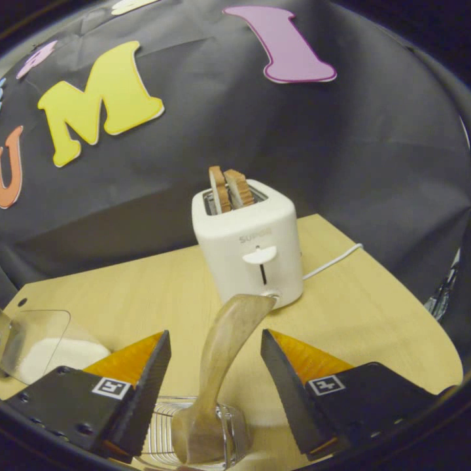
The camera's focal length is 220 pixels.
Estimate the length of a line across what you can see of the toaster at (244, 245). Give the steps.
Physical size ~ 11.6 cm
Opposite edges: (202, 251), (298, 238)
Size in pixels = sqrt((298 - 202)**2 + (251 - 238)**2) = 97 px
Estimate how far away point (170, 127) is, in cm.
35.0
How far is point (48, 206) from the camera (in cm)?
49.3
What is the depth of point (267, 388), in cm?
19.2
